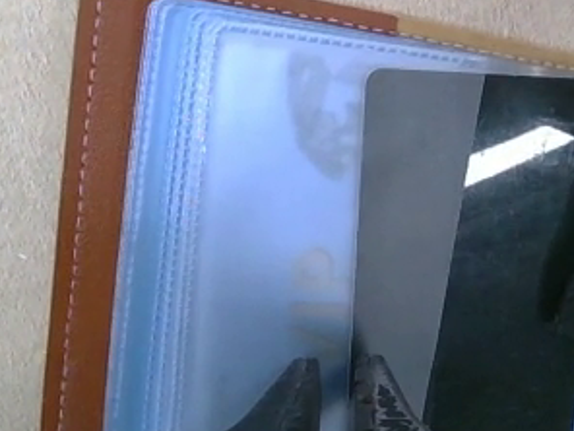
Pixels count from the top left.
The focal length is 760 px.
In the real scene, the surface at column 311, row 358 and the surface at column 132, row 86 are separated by 60 millimeters, point to point.
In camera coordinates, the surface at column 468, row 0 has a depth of 152 millimeters.
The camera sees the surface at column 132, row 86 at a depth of 144 millimeters.
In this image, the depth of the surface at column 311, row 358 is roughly 140 millimeters.
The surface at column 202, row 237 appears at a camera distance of 146 millimeters.
